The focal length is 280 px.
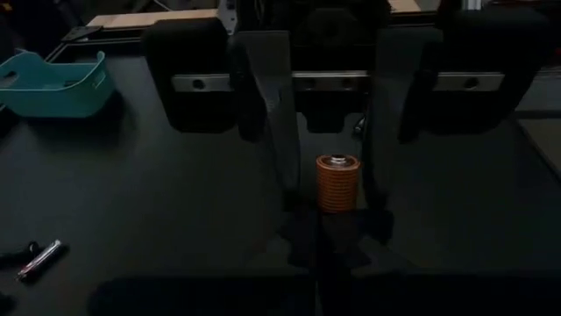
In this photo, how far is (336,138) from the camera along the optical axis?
364mm

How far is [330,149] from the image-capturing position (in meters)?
0.352

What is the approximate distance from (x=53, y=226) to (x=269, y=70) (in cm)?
32.2

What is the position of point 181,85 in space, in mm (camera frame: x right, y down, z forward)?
(-53, -40, 150)

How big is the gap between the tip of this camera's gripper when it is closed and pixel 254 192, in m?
0.213

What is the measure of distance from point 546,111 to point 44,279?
61.4 cm

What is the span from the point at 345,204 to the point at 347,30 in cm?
9.3

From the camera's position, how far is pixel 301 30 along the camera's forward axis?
143 millimetres

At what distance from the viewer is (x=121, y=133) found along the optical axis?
15.52 inches

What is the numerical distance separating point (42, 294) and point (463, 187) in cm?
42.9

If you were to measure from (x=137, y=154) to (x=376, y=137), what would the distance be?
0.346 meters

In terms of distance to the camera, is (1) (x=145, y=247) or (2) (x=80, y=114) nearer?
(1) (x=145, y=247)

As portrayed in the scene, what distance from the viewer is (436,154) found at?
0.338 m

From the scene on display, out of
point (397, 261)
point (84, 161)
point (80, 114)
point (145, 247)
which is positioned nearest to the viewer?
point (397, 261)

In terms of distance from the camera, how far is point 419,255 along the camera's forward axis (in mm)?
260

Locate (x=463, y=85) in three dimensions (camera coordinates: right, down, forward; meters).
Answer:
(0.089, -0.037, 0.139)

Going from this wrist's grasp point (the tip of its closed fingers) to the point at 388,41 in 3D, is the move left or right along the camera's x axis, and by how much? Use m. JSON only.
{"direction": "right", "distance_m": 0.034}

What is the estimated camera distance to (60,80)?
463 mm

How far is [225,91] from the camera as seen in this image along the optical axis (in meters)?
0.152

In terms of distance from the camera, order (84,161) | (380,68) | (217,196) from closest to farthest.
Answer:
(380,68) → (217,196) → (84,161)

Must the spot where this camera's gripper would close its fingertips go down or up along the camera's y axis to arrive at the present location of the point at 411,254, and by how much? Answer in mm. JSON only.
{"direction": "down", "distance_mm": 68}

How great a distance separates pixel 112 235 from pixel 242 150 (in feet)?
0.554

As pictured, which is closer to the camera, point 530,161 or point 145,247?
point 145,247

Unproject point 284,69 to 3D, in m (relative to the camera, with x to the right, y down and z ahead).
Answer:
(0.001, -0.040, 0.126)

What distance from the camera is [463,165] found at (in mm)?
325

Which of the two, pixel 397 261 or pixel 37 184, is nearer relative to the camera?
pixel 397 261

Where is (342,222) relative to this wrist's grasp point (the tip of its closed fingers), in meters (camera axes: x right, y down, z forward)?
(0.007, -0.001, -0.028)
